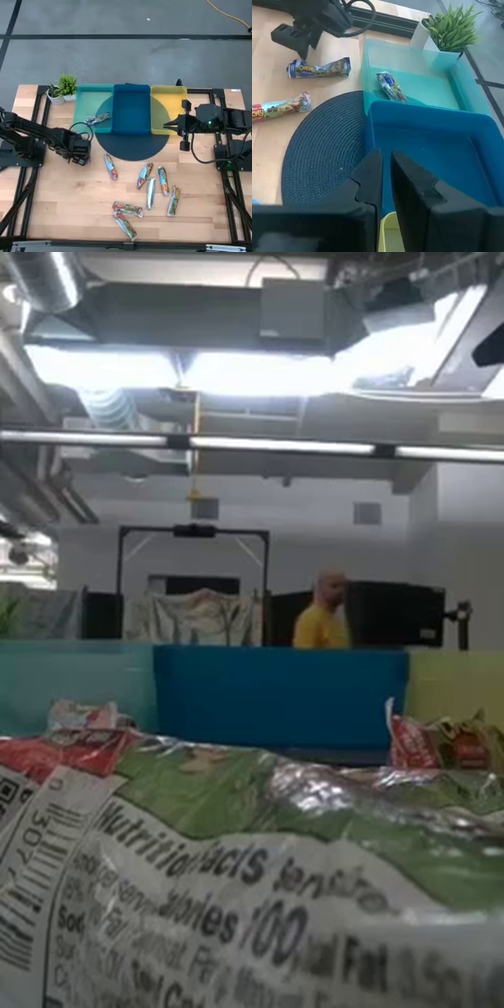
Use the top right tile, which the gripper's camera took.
To line up with the blue tray at (440, 146), the gripper must shift right.
The blue tray at (440, 146) has a depth from the camera of 47 centimeters.
Distance from the fingertips to the multicoloured bar at (272, 110): 33 centimeters.
